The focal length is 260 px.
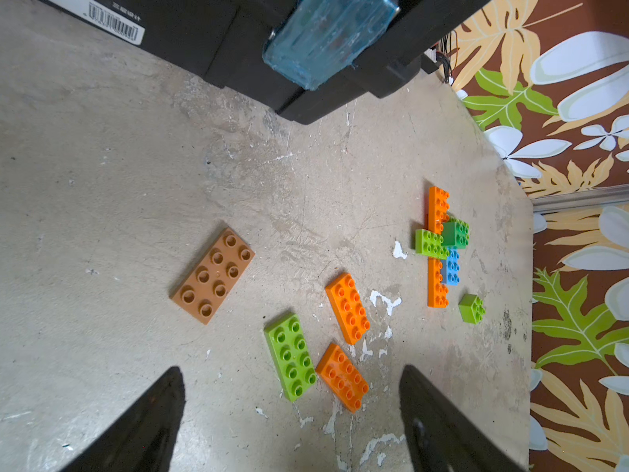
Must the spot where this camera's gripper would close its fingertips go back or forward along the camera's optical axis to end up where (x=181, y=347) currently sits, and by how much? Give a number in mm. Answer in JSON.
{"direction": "forward", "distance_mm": 89}

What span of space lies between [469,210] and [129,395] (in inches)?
21.46

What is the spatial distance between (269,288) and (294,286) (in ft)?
0.09

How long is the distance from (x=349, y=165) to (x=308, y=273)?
13.0cm

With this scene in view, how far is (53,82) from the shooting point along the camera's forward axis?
0.15 meters

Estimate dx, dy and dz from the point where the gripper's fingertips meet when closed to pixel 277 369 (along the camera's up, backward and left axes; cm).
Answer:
(-5.9, -13.3, 2.5)

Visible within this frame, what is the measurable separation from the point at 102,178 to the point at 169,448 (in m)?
0.15

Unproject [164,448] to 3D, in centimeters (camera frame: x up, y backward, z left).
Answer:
(-6.2, -7.9, 4.7)

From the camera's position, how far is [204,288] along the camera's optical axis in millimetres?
188

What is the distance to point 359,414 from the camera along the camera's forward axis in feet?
0.96

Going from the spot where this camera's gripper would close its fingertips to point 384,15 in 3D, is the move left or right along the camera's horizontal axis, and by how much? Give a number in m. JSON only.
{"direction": "right", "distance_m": 0.043}

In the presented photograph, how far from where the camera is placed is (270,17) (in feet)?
0.46

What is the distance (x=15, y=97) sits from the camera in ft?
0.45

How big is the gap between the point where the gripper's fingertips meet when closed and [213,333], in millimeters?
128

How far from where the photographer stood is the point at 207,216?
0.20 m

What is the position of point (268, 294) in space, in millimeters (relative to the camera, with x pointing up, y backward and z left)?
(-48, -232, 42)

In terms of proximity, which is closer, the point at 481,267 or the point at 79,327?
the point at 79,327

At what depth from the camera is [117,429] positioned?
0.208ft

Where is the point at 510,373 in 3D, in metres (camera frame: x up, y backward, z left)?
(-0.257, -0.567, -0.389)

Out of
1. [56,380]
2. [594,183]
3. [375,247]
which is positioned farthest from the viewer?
[594,183]

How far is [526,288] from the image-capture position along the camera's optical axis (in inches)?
26.54

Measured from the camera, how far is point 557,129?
0.59 metres

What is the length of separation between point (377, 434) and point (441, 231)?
257 mm

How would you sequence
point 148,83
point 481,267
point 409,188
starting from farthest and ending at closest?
1. point 481,267
2. point 409,188
3. point 148,83

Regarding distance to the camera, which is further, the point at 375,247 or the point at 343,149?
the point at 375,247

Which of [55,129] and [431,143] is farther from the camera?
[431,143]

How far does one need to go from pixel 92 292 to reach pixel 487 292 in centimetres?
59.5
